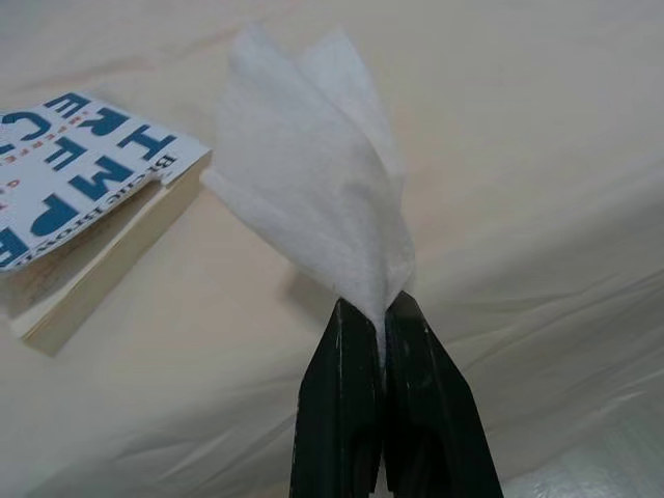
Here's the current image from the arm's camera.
The vector from point <340, 108> to the white crumpled tissue at <311, 196> has a length of 0.03 metres.
The distance from the camera to point <243, 144> is 0.10 metres.
The distance of point <71, 199> from point <289, 157> is about 0.19 metres.
